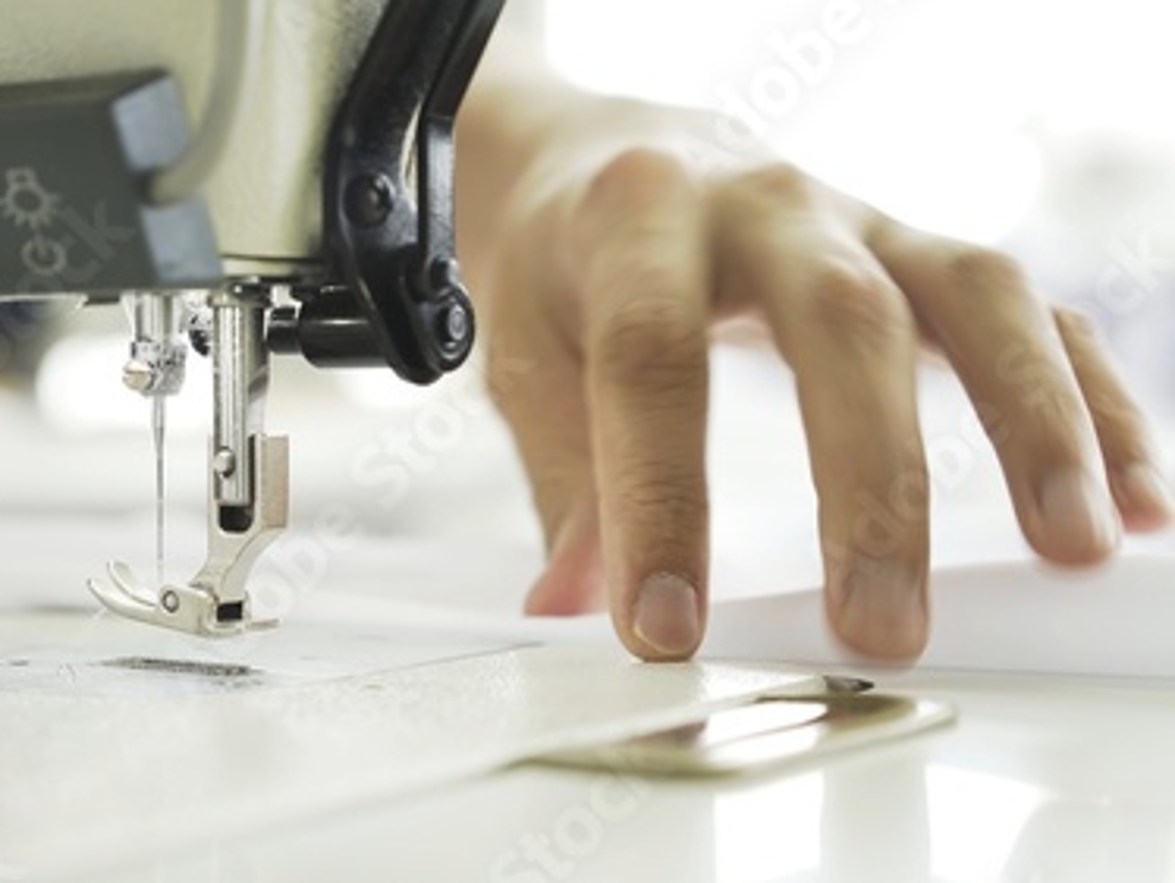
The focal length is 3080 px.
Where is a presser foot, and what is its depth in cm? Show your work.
Pixel: (177, 608)
Edges: (89, 586), (274, 626)
Size in pixels = √((274 - 89)² + (626 - 586)²) = 189 px
True size ≈ 3.0 cm
Distance from the camera = focal length · true size / size in pixels = 3080 · 3.0 / 189 = 48.9 cm
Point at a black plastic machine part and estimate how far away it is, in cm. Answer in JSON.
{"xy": [26, 193], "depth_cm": 46.5}
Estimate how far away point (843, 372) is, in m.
0.565
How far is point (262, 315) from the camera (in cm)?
49.4
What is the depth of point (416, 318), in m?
0.488
